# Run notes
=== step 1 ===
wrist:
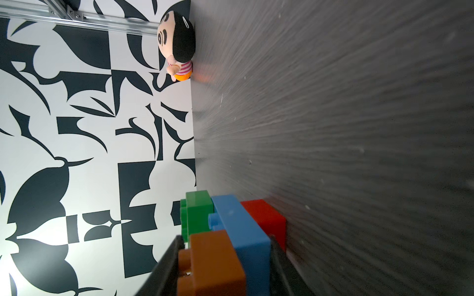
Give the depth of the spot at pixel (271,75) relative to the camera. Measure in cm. It's about 10.7 centimeters away.
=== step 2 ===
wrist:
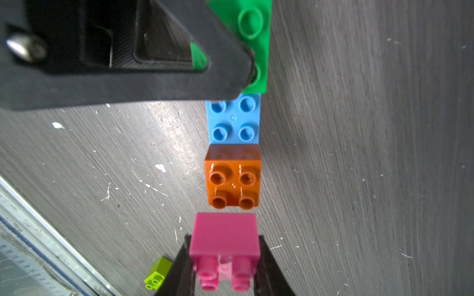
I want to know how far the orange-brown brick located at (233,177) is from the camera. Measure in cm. Roughly 9.0 centimeters from the viewpoint.
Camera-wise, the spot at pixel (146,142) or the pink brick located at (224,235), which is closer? The pink brick located at (224,235), I think.
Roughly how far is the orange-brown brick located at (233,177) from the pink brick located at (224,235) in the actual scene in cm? ~2.7 centimeters
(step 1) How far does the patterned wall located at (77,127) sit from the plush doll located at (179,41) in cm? About 49.6 centimeters, straight-line.
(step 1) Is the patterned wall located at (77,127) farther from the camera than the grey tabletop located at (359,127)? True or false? True
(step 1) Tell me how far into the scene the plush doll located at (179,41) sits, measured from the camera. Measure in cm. Depth: 42.7 centimeters.
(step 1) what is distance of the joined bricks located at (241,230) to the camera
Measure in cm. Roughly 8.8 centimeters.
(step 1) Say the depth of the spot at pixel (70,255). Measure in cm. Estimated at 60.3 centimeters.
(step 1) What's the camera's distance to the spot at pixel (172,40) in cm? It's about 41.9 centimeters away.
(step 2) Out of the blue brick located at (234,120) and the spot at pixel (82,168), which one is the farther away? The farther one is the spot at pixel (82,168).
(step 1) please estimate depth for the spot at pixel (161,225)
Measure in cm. Depth: 68.9 centimeters.
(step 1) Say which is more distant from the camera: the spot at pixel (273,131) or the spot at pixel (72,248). It would be the spot at pixel (72,248).
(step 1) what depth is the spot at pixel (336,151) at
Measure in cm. Roughly 6.6 centimeters.
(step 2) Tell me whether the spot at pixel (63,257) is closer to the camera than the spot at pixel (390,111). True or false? False
